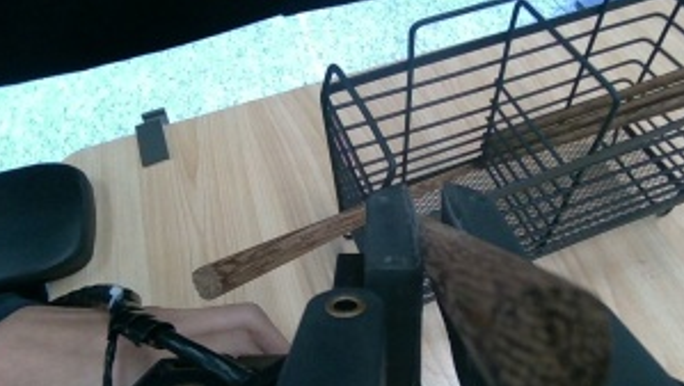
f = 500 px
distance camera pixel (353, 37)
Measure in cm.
The camera is 144.2 centimetres from pixel (353, 37).
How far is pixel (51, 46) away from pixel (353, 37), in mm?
Close to 745 millimetres.
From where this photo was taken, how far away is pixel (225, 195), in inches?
I'd say 14.4 inches.
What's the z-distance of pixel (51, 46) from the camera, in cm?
Estimated at 110.9 centimetres.
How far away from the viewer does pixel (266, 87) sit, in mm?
Its depth is about 1355 millimetres.
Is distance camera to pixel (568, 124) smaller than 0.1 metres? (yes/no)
No.
